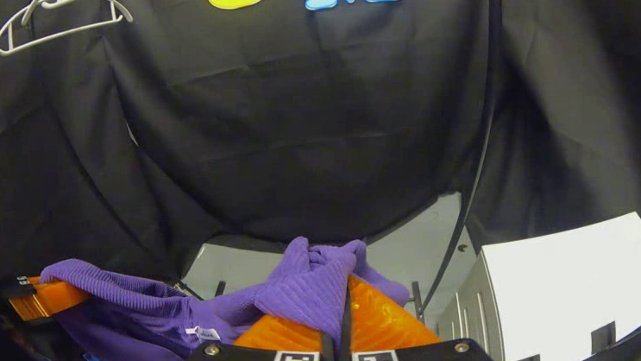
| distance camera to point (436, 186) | 119.1cm |
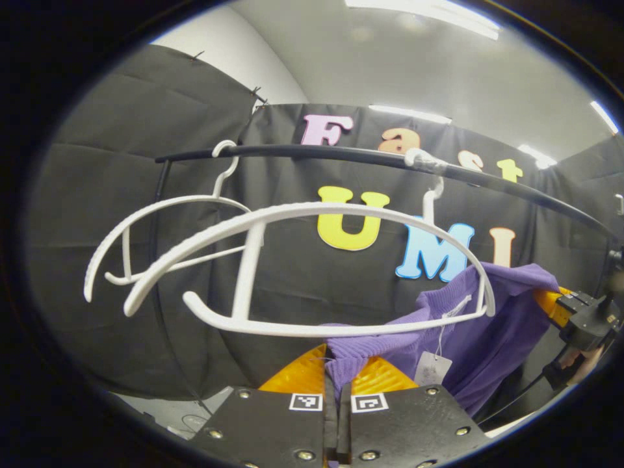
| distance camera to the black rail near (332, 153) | 22.3cm |
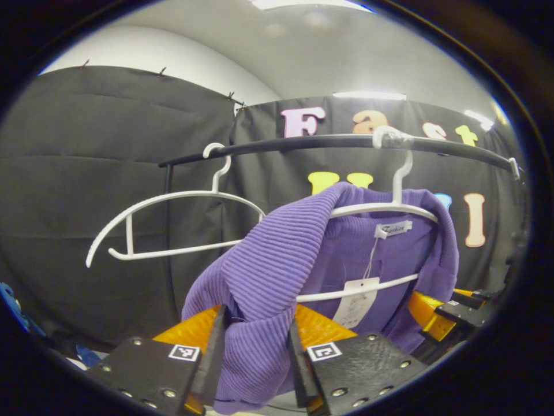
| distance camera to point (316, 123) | 101.3cm |
